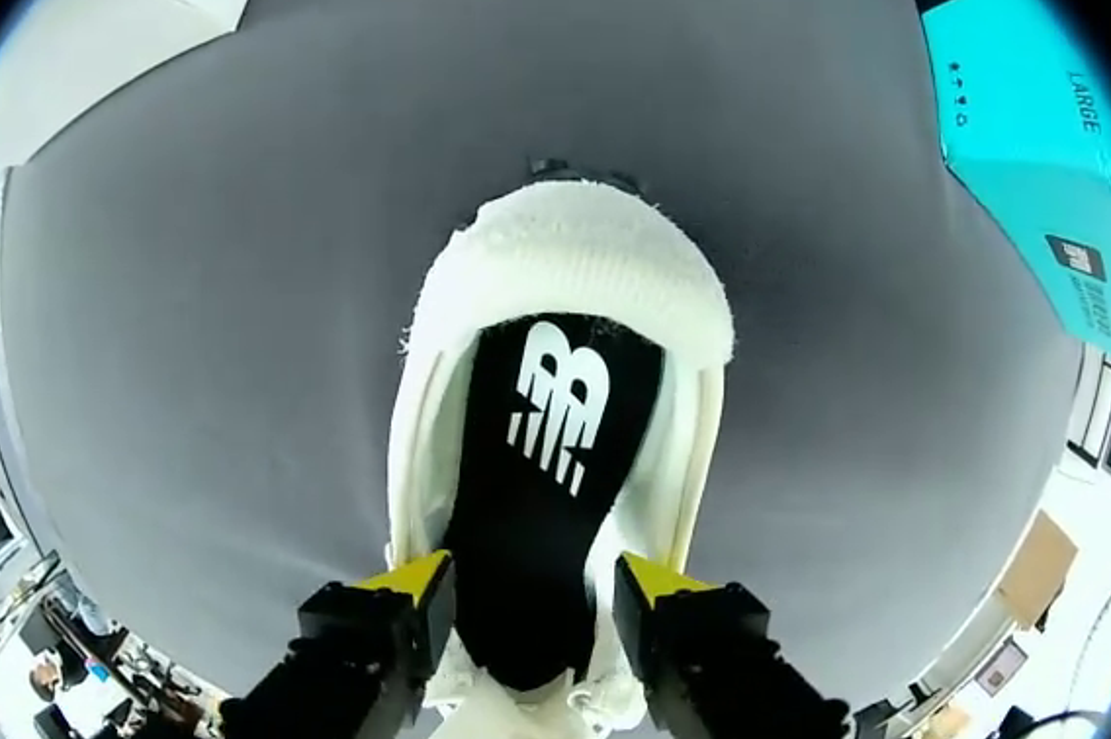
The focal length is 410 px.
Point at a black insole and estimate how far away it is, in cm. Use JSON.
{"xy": [566, 384], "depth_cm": 12.9}
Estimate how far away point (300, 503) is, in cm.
19.7
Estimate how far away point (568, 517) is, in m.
0.136
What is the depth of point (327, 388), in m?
0.171
